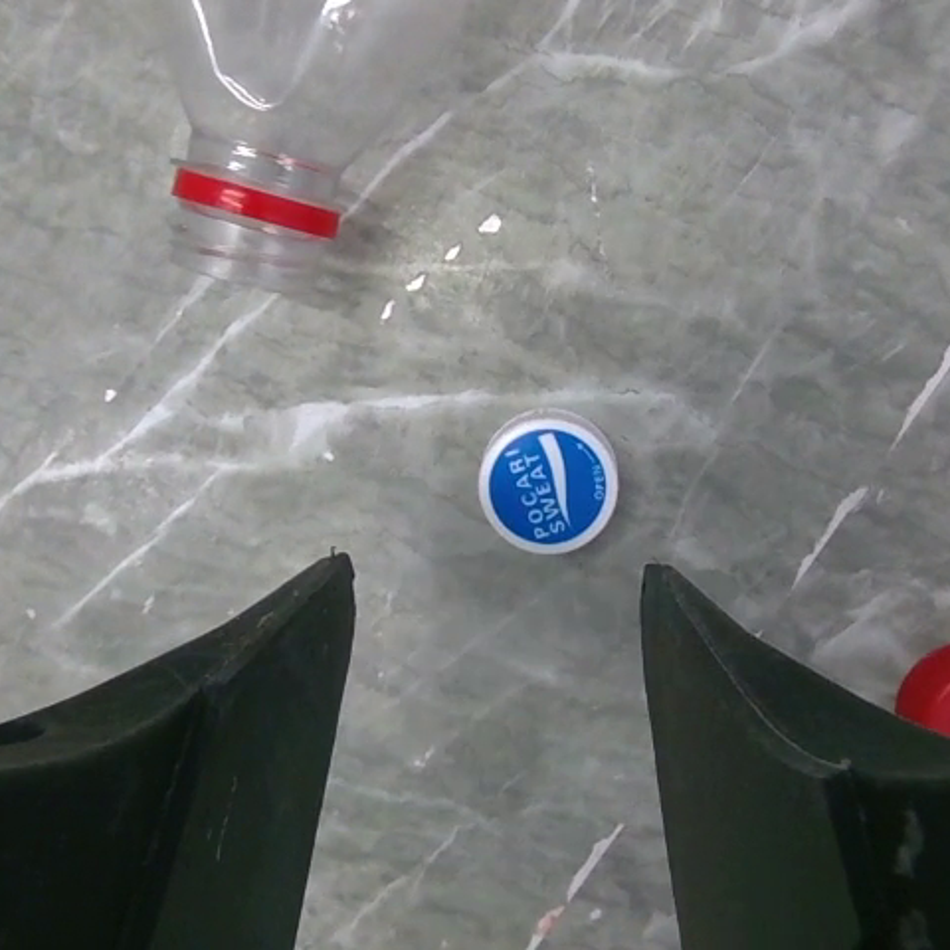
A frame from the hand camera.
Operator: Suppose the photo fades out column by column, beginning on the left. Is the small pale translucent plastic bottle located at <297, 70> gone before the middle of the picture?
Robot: Yes.
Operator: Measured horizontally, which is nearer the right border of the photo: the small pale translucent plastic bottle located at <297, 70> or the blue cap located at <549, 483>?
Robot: The blue cap.
